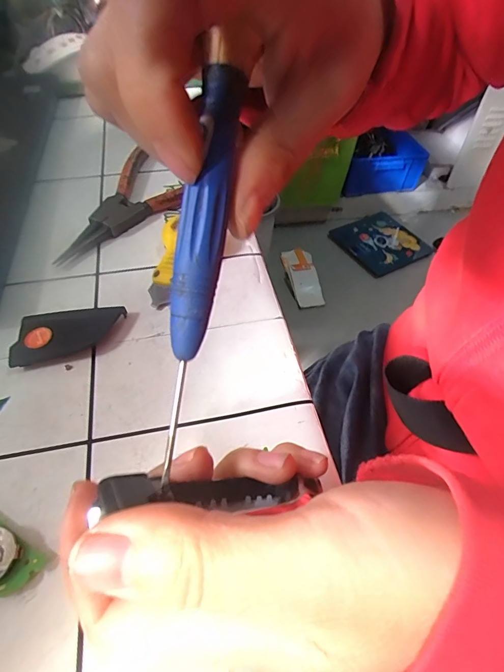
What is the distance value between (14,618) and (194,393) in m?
0.104

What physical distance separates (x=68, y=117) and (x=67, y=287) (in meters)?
0.239

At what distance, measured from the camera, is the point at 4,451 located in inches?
6.79

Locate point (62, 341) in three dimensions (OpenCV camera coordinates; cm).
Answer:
(-9.6, 0.3, 20.3)

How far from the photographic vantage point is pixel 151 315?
0.224 m

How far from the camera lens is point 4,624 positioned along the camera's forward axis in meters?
0.135

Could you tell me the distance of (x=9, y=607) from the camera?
5.41 inches

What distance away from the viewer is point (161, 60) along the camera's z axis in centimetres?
7.7

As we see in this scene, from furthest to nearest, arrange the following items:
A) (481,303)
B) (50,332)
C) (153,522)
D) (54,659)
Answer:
(50,332), (481,303), (54,659), (153,522)

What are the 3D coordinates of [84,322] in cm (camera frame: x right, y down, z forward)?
(-8.9, -0.7, 21.2)

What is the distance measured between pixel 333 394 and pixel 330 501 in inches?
10.46

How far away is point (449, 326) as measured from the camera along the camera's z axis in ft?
0.650

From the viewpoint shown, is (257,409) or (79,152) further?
(79,152)

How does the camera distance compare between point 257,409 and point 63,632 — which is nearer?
point 63,632

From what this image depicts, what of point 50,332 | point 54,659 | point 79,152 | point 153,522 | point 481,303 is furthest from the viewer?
point 79,152

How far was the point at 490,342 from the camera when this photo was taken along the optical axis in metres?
0.165

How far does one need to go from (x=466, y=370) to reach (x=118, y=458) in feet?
0.521

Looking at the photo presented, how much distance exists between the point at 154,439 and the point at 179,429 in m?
0.012

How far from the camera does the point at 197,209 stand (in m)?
0.102

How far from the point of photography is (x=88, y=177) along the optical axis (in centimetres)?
31.4

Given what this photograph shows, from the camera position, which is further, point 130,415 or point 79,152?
point 79,152

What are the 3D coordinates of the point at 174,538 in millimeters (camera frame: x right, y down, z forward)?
(-16, 42, 82)

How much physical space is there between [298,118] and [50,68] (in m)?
0.414
